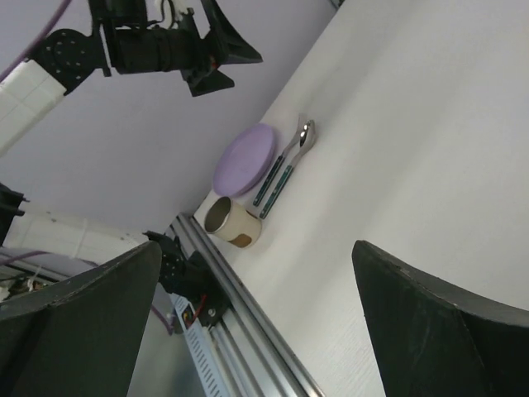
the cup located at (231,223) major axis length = 108 millimeters
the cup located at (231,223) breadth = 69 millimeters
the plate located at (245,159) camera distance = 771 millimeters
